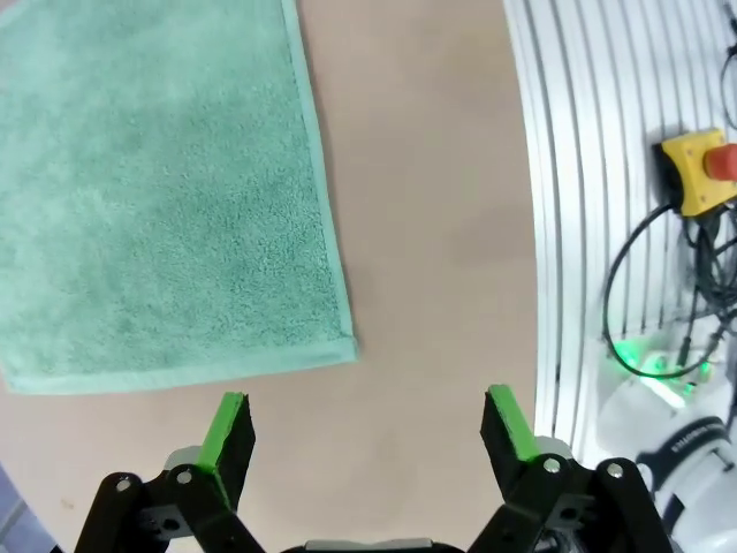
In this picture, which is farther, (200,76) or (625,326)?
(625,326)

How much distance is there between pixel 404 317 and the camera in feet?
0.884

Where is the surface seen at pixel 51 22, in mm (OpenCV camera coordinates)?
(-234, -194, 198)

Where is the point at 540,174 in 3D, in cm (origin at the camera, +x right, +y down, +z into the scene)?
(17.0, -10.7, 37.6)

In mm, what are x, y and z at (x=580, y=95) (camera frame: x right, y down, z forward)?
(213, -188, 350)

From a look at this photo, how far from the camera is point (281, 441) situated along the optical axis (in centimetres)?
30.2

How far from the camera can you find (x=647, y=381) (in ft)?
1.336

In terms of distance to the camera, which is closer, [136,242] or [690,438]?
[136,242]

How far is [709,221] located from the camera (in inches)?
14.11

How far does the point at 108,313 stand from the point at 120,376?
5.3 cm

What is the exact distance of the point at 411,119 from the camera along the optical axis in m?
0.231

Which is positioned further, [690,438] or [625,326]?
[625,326]

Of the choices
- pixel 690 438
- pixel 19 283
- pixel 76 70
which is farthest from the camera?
pixel 690 438

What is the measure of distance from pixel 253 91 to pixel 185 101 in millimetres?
45

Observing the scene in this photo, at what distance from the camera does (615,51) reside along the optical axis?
33.2 cm

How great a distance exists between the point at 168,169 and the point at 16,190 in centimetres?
14.8

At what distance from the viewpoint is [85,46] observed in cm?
20.8

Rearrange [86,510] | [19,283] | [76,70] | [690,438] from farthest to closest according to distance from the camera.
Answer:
[86,510] > [690,438] > [19,283] > [76,70]

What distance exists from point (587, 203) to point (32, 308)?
529mm

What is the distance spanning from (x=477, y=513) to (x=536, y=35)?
45.2 cm

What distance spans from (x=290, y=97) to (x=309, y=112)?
0.048ft

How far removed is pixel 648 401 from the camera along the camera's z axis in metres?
0.390

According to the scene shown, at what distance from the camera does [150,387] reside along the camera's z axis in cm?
28.9
